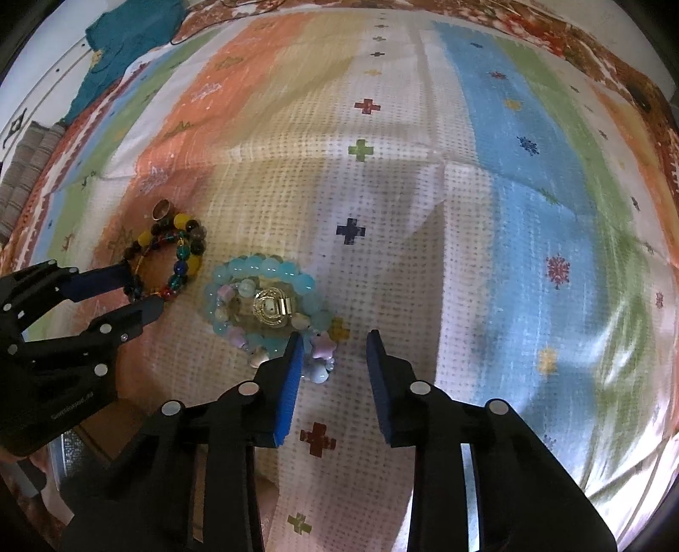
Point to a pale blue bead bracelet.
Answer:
(263, 272)

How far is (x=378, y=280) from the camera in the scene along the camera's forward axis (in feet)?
0.445

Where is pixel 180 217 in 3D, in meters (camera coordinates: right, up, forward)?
(-0.113, 0.043, 0.159)

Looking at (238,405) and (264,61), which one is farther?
(264,61)

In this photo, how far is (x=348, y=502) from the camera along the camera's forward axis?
0.321 feet

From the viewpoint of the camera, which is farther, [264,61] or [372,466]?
[264,61]

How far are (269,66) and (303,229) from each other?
0.226 m

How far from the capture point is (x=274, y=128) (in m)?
0.173

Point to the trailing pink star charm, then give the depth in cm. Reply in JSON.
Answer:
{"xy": [322, 346], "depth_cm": 12.0}

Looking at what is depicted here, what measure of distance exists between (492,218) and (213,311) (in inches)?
6.88

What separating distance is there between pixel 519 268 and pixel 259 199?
0.546ft

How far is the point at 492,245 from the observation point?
130 mm

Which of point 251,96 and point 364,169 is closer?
point 364,169

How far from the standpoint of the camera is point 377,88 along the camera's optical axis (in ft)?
0.590

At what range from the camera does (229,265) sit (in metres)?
0.147

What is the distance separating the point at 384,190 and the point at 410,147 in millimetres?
41

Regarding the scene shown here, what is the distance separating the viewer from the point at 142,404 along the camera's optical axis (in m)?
0.128

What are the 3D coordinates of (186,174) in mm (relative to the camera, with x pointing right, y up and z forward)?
(-126, 85, 177)

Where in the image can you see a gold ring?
[271,308]

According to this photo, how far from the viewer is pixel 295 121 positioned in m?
0.173
